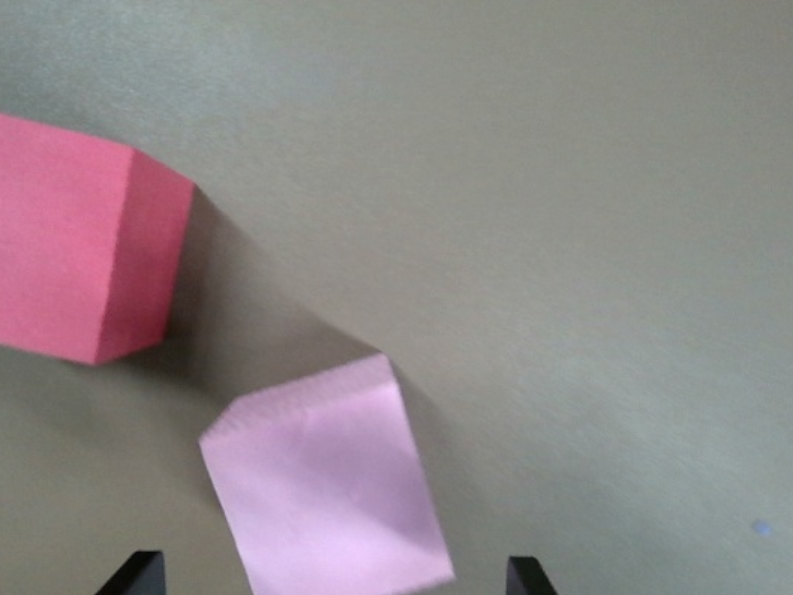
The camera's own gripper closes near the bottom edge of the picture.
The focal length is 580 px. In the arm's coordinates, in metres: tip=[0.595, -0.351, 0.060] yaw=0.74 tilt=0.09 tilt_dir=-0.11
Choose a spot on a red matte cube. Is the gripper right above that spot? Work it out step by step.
Red matte cube: at (26, 227)
Spot straight below the gripper: (337, 581)
Offset right in the image ≈ -0.079 m
Offset up in the image ≈ 0.102 m
Image right, in the arm's axes = (cos(yaw), sin(yaw)) = (cos(0.74), sin(0.74)) = (0.738, 0.674)
Image up, in the arm's axes = (-sin(yaw), cos(yaw)) = (-0.674, 0.738)
Move = offset right · image right + offset up · image up = -0.079 · (0.738, 0.674) + 0.102 · (-0.674, 0.738) = (-0.127, 0.022) m
Goal = tip + move = (0.595, -0.351) + (-0.127, 0.022) = (0.468, -0.329) m
Length of the move = √((-0.127)² + 0.022²) = 0.129 m
Lined up (within 0.02 m)? 0.129 ≥ 0.02, so no
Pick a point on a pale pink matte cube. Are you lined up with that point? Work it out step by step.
Pale pink matte cube: at (327, 489)
Spot straight below the gripper: (337, 581)
Offset right in the image ≈ -0.002 m
Offset up in the image ≈ 0.029 m
Image right, in the arm's axes = (cos(yaw), sin(yaw)) = (cos(0.74), sin(0.74)) = (0.738, 0.674)
Image up, in the arm's axes = (-sin(yaw), cos(yaw)) = (-0.674, 0.738)
Move = offset right · image right + offset up · image up = -0.002 · (0.738, 0.674) + 0.029 · (-0.674, 0.738) = (-0.021, 0.020) m
Goal = tip + move = (0.595, -0.351) + (-0.021, 0.020) = (0.574, -0.331) m
Length of the move = √((-0.021)² + 0.020²) = 0.029 m
Lined up (within 0.02 m)? 0.029 ≥ 0.02, so no
